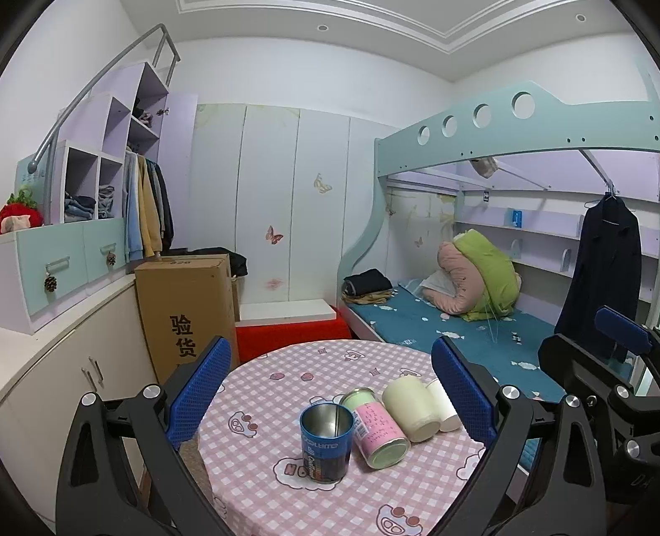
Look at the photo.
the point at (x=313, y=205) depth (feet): 5.9
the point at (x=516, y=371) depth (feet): 2.8
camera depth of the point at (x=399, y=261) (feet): 6.9
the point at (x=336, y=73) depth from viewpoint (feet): 5.4
